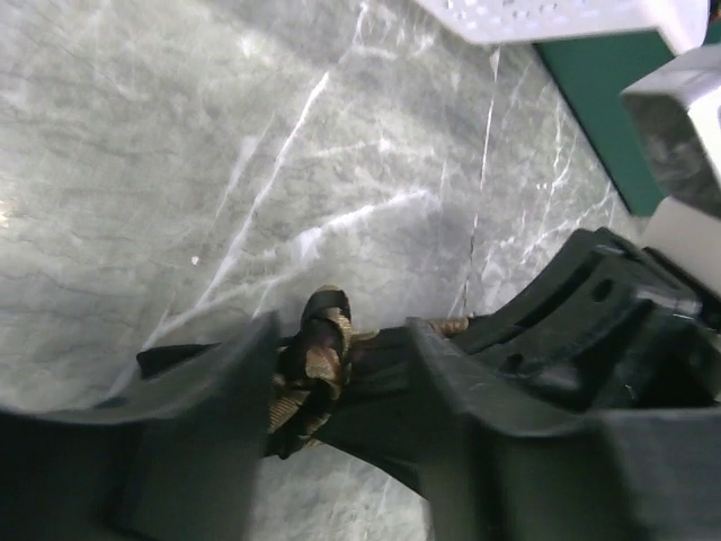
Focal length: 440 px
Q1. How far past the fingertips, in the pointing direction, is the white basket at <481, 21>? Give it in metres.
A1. Approximately 0.16 m

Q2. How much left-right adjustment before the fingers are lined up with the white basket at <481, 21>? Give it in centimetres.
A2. 7 cm to the right

